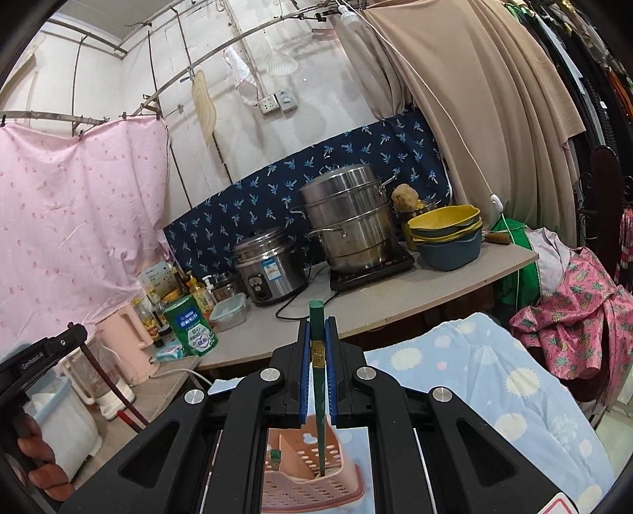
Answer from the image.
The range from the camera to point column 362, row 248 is 0.734 m.
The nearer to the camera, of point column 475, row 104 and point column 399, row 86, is point column 475, row 104.
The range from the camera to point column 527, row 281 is 0.579 m.
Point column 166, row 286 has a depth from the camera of 1.068 m.
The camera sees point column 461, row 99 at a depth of 0.706 m.
